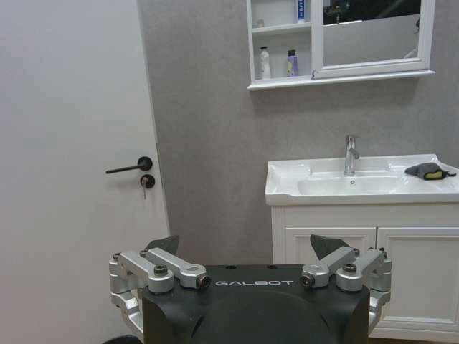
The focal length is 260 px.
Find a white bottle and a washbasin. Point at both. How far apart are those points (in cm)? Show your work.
White bottle: at (265, 55), depth ~ 117.3 cm
Washbasin: at (316, 180), depth ~ 123.5 cm
Difference across the image ~ 62.8 cm
Depth difference = 123.5 - 117.3 = 6.2 cm
Distance = sqrt(difference across the image**2 + depth difference**2) = sqrt(62.8**2 + 6.2**2) = 63.1 cm
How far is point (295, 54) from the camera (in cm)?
116.9
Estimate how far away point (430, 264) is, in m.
0.951
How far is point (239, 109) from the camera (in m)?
1.309
